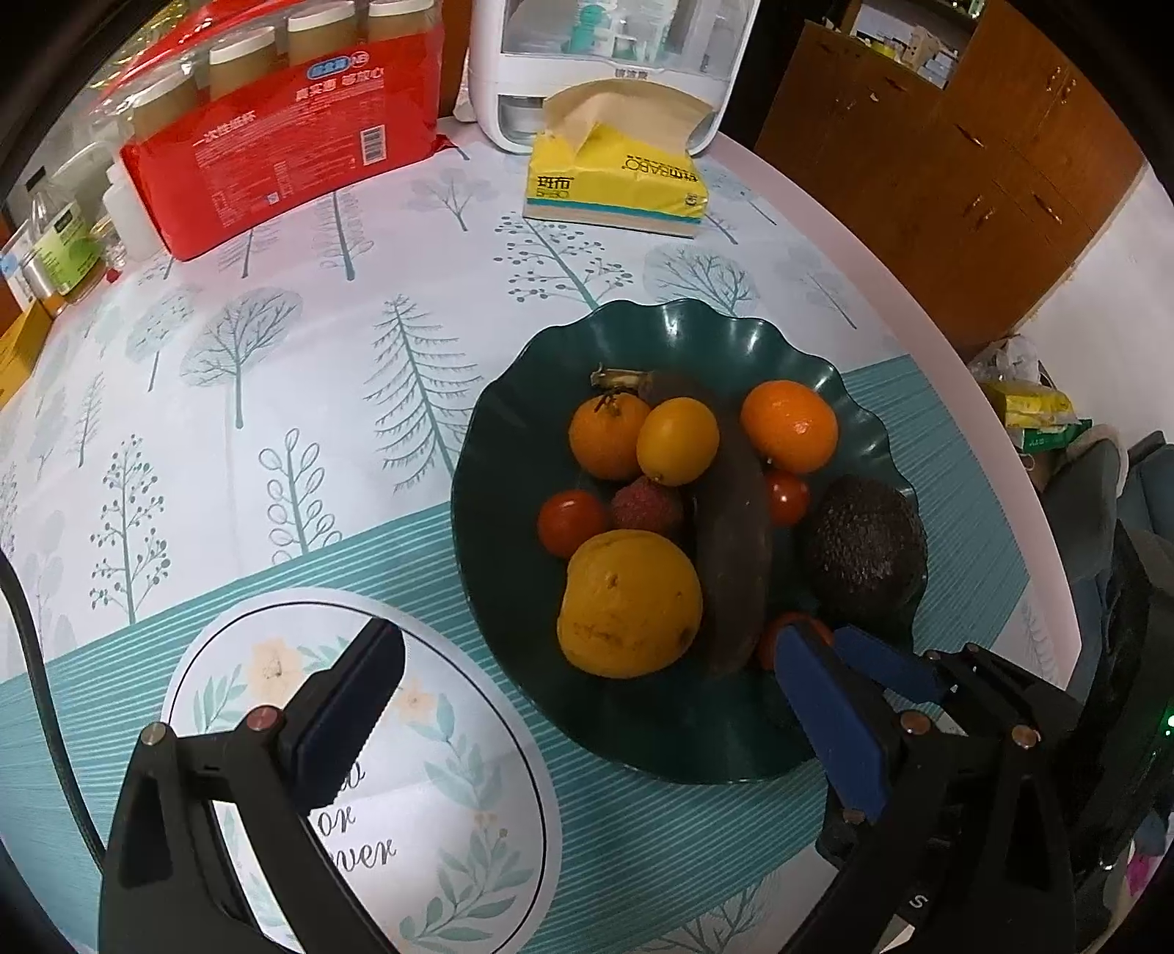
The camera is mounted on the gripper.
For my depth test, please say which of the green plate and the large yellow-orange fruit at [629, 617] is the farther object. Answer in a sentence.
=> The more distant is the green plate.
open gripper how much for the large yellow-orange fruit at [629, 617]? Tell me briefly.
=> About 4.6 centimeters across.
What's the range from the camera to the dark avocado at [862, 544]? Tell me briefly.
=> Close to 16.1 centimeters.
